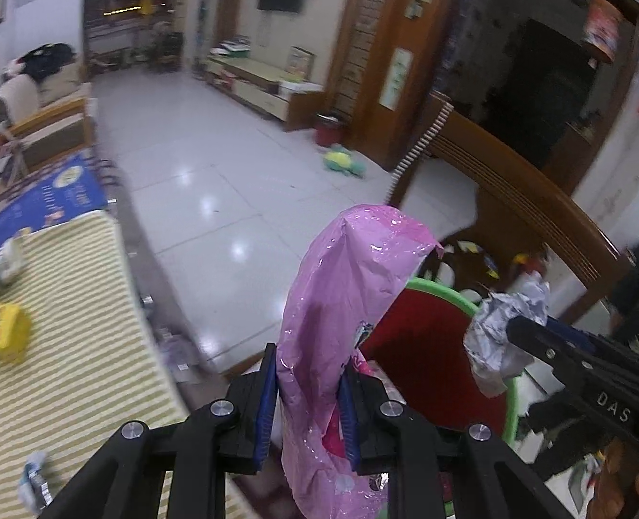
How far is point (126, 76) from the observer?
125.95 inches

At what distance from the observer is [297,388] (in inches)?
3.82

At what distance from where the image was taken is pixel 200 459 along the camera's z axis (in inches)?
2.08

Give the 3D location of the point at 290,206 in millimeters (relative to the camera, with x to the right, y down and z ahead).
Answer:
(-160, -302, 1639)

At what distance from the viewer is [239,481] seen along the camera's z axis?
0.589 ft

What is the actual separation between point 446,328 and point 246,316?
930 millimetres

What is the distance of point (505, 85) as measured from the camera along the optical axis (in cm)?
246.5

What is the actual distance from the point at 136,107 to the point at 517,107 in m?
4.174

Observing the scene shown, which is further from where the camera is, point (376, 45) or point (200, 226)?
point (376, 45)

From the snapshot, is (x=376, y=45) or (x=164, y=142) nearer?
(x=376, y=45)

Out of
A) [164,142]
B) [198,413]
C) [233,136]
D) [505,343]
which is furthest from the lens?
[233,136]

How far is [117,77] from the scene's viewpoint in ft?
10.315

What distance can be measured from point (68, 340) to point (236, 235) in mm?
1210

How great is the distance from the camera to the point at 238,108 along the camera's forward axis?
100.36 inches

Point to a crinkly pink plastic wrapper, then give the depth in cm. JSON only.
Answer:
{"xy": [345, 323], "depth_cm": 9.3}

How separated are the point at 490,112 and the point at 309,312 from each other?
377.6 cm

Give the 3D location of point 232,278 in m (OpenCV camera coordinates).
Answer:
(-0.374, 0.079, 1.228)

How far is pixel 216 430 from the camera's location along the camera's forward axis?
0.065 meters
